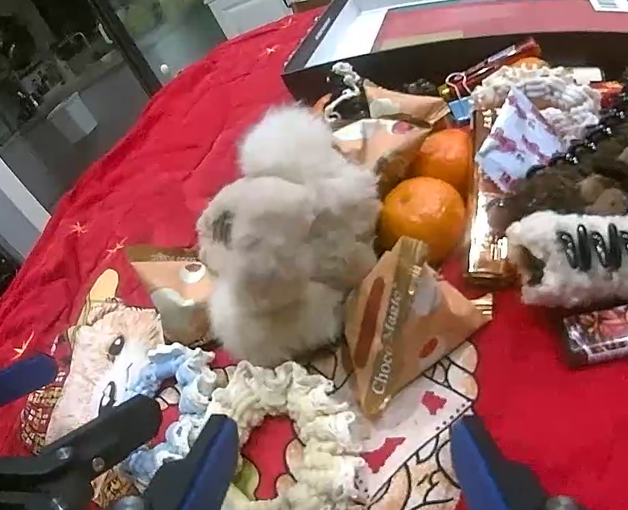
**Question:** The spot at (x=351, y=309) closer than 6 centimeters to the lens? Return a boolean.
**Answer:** False

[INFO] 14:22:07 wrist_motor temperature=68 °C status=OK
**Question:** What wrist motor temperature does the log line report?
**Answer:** The log line reports a wrist motor temperature of 68 °C.

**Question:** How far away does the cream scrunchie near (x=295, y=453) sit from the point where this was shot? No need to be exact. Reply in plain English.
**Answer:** That's 14 centimeters.

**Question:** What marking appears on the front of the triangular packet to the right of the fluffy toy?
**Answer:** The packet bears pale lettering that begins with the word "Choco".

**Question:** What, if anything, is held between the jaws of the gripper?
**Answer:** Nothing.

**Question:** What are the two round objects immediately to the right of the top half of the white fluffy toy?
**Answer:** Orange citrus fruits.

